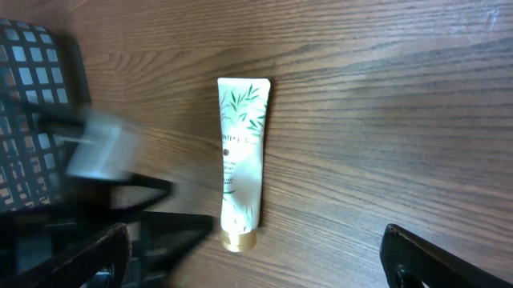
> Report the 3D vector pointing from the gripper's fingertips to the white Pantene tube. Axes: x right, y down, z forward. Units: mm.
(-12, -90, 191)
